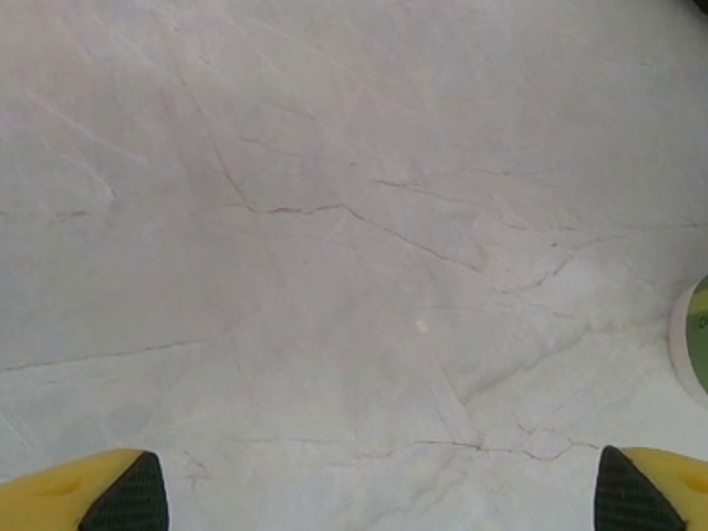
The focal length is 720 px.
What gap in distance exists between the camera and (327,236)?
268 mm

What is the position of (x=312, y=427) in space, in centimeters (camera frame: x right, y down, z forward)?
(-1.4, 5.6, 25.2)

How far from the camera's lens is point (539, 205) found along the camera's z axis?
29.8cm

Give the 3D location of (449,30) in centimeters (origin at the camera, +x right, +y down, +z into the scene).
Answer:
(4.2, -10.2, 30.4)

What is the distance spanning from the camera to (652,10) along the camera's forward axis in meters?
0.342

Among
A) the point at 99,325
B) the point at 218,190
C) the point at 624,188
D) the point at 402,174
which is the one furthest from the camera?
the point at 624,188

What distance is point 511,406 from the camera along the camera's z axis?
0.905ft

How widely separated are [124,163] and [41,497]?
19.0 cm

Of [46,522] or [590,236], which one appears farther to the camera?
[590,236]

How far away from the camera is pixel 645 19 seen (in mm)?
339

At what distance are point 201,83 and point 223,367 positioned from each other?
0.106 metres

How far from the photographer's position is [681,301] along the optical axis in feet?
0.999

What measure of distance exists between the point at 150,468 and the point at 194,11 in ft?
0.728

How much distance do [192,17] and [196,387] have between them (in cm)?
13.9

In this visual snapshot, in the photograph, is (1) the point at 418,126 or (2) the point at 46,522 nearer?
(2) the point at 46,522

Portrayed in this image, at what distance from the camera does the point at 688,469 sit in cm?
8.2

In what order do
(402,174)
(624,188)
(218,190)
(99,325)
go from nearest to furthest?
(99,325)
(218,190)
(402,174)
(624,188)

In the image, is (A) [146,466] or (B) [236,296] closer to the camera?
(A) [146,466]

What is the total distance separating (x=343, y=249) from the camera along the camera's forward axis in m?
0.269

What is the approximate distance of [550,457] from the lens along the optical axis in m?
0.276

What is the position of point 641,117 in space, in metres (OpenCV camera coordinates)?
(0.134, -0.069, 0.325)

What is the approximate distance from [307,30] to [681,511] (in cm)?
24.9

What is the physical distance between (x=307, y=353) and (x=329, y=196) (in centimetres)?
5.9
